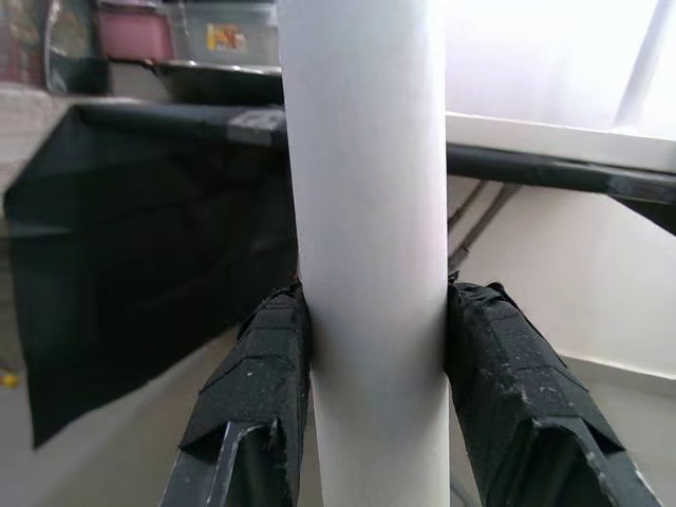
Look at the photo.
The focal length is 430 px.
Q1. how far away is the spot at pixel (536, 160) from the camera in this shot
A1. 427 mm

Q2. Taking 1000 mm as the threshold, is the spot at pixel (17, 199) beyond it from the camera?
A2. no

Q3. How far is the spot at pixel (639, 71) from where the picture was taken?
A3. 1085 mm

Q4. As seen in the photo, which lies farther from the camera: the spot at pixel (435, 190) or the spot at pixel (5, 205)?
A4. the spot at pixel (5, 205)

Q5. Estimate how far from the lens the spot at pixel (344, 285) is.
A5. 85 mm

